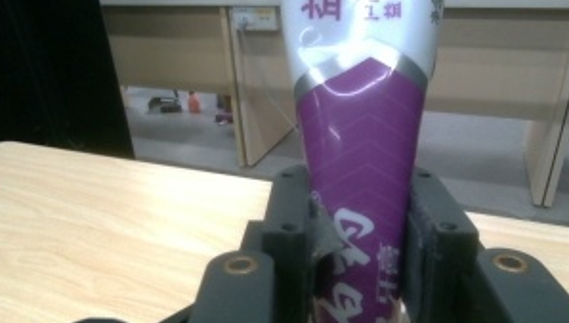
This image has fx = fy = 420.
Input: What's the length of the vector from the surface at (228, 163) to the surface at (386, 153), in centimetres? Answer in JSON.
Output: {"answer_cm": 183.5}
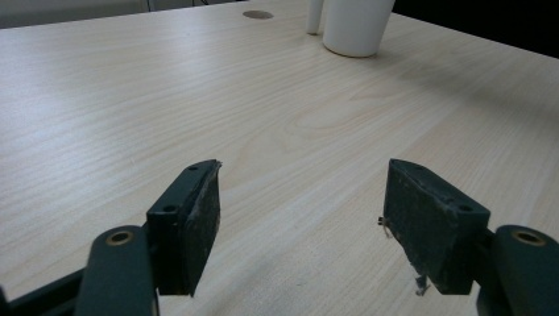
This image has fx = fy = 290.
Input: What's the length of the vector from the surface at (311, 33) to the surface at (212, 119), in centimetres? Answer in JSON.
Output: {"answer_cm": 24.6}
